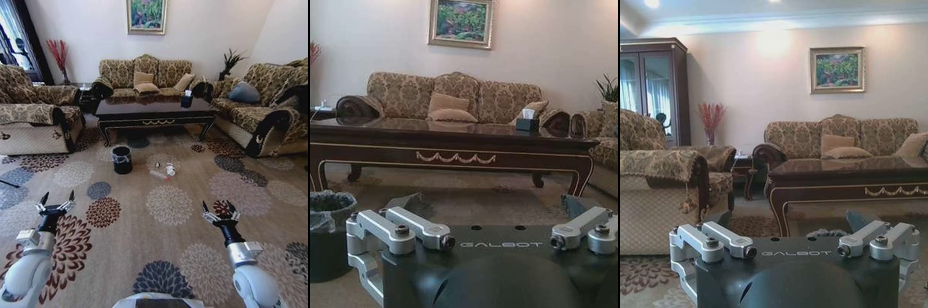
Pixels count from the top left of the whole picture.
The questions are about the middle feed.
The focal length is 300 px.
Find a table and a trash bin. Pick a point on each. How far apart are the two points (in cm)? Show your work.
Table: pixel (450, 149), depth ≈ 171.9 cm
Trash bin: pixel (320, 232), depth ≈ 104.8 cm
Difference across the image ≈ 47.4 cm
Depth difference = 171.9 - 104.8 = 67.1 cm
Total distance = √(difference across the image² + depth difference²) = √(47.4² + 67.1²) = 82.2 cm
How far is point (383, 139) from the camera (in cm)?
166.3
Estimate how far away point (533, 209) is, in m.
2.00
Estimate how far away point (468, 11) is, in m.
3.74
